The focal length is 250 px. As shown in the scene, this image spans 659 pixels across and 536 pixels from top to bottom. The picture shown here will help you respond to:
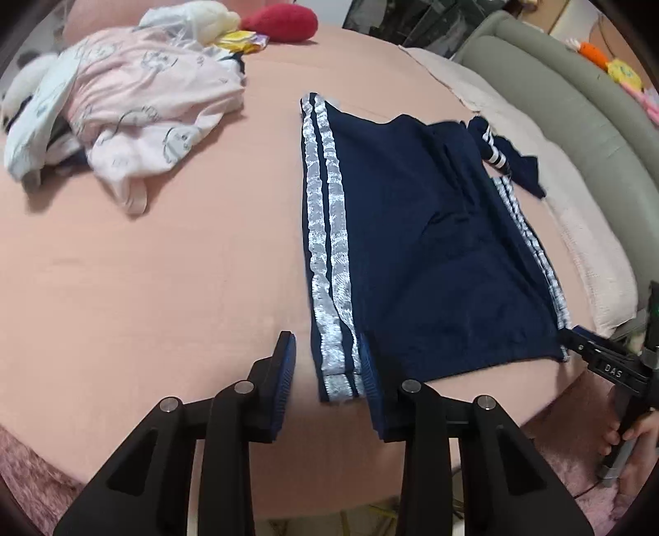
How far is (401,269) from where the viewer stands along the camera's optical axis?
161 millimetres

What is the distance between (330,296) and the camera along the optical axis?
5.42 inches

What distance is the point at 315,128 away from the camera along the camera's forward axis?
198 millimetres

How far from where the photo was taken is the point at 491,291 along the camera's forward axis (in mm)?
175

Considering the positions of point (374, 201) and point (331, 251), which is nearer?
point (331, 251)

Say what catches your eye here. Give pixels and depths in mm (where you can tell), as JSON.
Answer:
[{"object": "red plush", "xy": [279, 22]}, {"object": "peach bedsheet", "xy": [165, 268], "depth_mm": 128}]

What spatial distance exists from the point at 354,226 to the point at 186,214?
0.111 metres

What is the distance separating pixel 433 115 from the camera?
1.214 feet

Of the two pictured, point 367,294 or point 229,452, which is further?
point 367,294

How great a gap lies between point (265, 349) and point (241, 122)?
0.211m

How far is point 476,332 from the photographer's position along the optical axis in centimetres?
15.6

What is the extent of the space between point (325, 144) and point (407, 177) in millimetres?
73

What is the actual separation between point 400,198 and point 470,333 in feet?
0.374

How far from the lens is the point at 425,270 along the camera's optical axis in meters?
0.168

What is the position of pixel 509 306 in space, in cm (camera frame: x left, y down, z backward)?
(-15.6, 2.7, -17.2)

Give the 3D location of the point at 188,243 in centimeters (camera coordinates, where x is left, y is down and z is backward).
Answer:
(8.3, -1.9, -13.9)

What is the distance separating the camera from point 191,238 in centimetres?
14.2

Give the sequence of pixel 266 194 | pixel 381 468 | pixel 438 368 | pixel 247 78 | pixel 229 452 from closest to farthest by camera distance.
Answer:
1. pixel 229 452
2. pixel 381 468
3. pixel 438 368
4. pixel 266 194
5. pixel 247 78
